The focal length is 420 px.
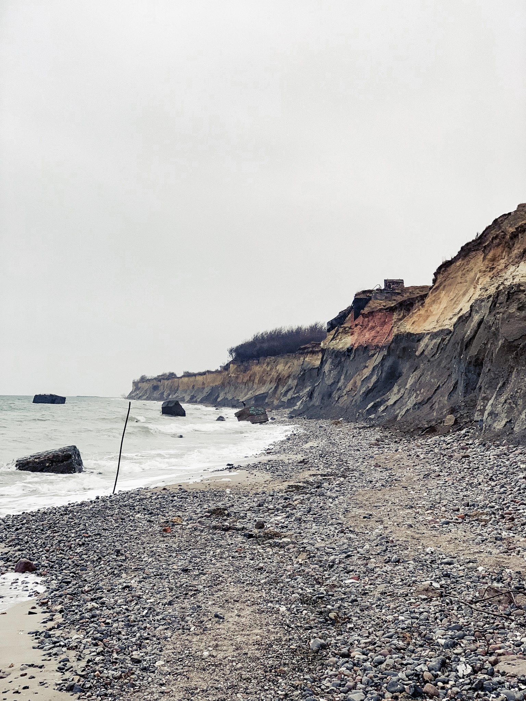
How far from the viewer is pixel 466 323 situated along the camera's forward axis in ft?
61.2

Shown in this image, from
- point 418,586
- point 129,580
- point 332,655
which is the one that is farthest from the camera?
point 129,580

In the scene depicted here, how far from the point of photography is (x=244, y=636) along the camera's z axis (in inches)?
183

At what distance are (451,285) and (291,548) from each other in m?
20.4

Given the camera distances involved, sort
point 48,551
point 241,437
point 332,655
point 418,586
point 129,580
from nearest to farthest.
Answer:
point 332,655
point 418,586
point 129,580
point 48,551
point 241,437

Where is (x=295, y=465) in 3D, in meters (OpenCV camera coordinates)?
(1.13, 4.08, 14.86)

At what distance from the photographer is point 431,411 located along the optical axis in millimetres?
18312

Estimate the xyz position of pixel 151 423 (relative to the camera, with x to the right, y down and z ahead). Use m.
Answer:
(-10.41, 6.85, 39.34)

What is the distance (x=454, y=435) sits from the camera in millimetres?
14117

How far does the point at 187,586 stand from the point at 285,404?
53906 millimetres

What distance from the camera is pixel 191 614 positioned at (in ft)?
17.1

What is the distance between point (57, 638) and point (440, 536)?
5.55 meters

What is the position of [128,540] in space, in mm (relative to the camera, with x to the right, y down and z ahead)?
(-2541, 3580, 7922)

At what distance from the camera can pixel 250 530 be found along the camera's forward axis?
8.07m

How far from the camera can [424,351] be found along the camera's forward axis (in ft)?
76.6

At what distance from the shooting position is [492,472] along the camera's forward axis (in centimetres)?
949

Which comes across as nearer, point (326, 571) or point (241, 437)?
point (326, 571)

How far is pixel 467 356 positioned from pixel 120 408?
67793 millimetres

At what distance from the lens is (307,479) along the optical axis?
12188 millimetres

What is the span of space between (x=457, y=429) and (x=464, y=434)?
1.06 meters

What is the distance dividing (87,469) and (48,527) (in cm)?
848

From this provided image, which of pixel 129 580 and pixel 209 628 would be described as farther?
pixel 129 580

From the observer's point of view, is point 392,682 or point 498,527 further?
point 498,527
